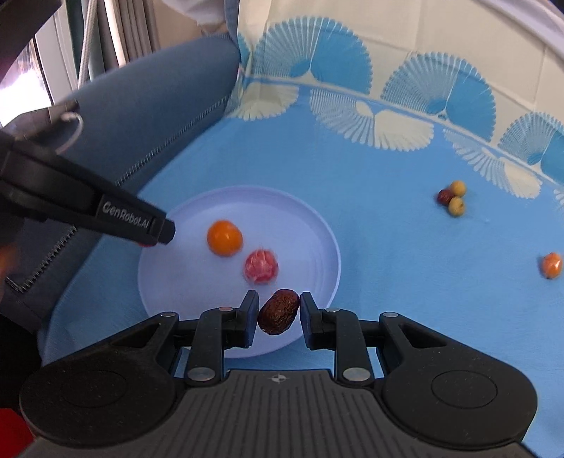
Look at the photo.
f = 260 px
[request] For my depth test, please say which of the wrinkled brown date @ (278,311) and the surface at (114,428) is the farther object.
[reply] the wrinkled brown date @ (278,311)
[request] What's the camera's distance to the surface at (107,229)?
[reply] 8.5 cm
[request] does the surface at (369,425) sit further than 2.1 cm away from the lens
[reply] yep
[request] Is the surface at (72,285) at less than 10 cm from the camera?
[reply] nope
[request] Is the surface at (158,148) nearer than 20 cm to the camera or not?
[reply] nope
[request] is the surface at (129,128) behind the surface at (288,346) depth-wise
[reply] yep
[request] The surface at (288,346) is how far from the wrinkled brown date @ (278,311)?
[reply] 10.7 cm
